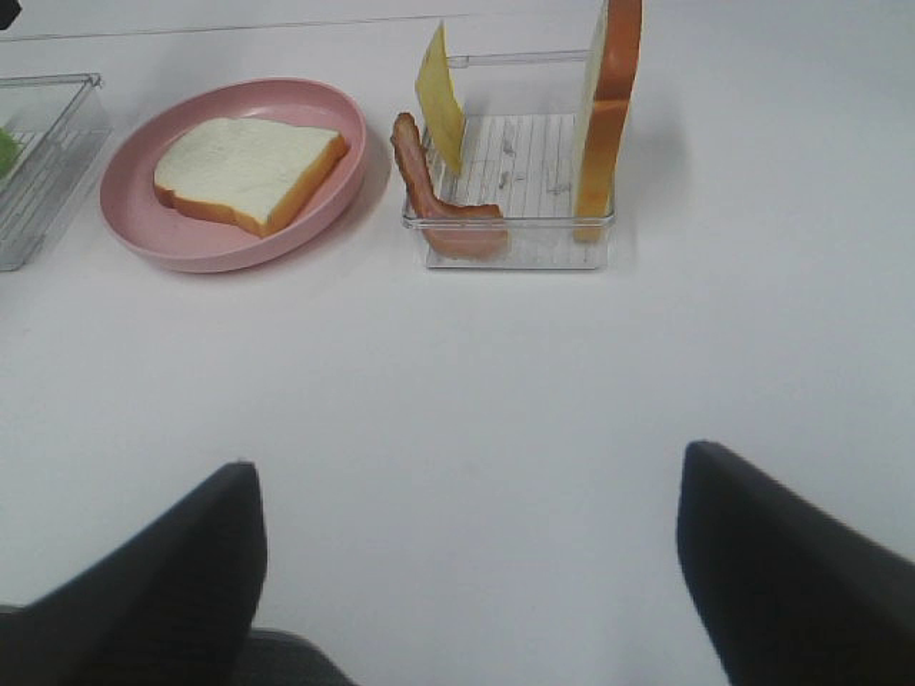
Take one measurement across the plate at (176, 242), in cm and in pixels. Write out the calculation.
Real span ≈ 19.7 cm
Edges: (108, 219), (365, 133)
Span in pixels = √((365 − 108)² + (219 − 133)²) = 271 px
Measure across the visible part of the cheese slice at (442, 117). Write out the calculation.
Real span ≈ 9.2 cm
Edges: (427, 46), (455, 175)
Span in pixels = √((455 − 427)² + (175 − 46)²) = 132 px
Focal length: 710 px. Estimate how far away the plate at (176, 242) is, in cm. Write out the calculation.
Depth = focal length × real span ÷ span in pixels = 710 × 19.7 ÷ 271 = 51.6 cm
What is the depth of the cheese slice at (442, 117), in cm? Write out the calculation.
Depth = focal length × real span ÷ span in pixels = 710 × 9.2 ÷ 132 = 49.5 cm
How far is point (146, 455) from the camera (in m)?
0.42
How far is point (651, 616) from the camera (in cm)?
32.4
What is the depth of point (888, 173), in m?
0.49
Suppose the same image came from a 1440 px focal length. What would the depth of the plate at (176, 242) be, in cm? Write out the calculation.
Depth = focal length × real span ÷ span in pixels = 1440 × 19.7 ÷ 271 = 104.7 cm
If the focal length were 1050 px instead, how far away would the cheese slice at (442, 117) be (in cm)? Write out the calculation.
Depth = focal length × real span ÷ span in pixels = 1050 × 9.2 ÷ 132 = 73.2 cm
